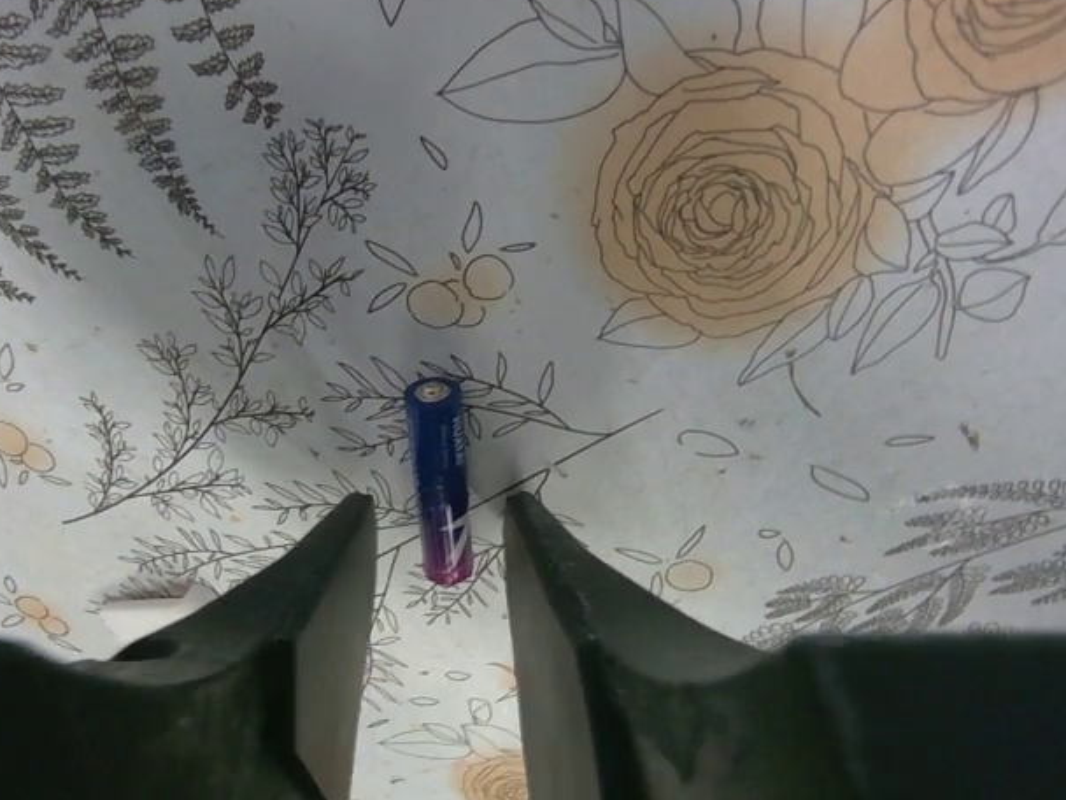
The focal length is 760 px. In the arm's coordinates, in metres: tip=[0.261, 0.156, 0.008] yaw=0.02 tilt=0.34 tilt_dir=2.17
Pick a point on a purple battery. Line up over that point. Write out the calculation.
Purple battery: at (437, 478)
Spot straight below the gripper: (439, 510)
Gap right in the image ≈ 0.000 m
Gap up in the image ≈ 0.008 m
Image right, in the arm's axes = (cos(yaw), sin(yaw)) = (cos(0.02), sin(0.02)) = (1.000, 0.020)
Image up, in the arm's axes = (-sin(yaw), cos(yaw)) = (-0.020, 1.000)
Move = gap right * image right + gap up * image up = 0.000 * (1.000, 0.020) + 0.008 * (-0.020, 1.000) = (0.000, 0.008) m
Goal = tip + move = (0.261, 0.156) + (0.000, 0.008) = (0.261, 0.164) m
Distance to move = sqrt(0.000^2 + 0.008^2) = 0.008 m
Lined up to begin with (within 0.02 m)? 0.008 < 0.02, so yes
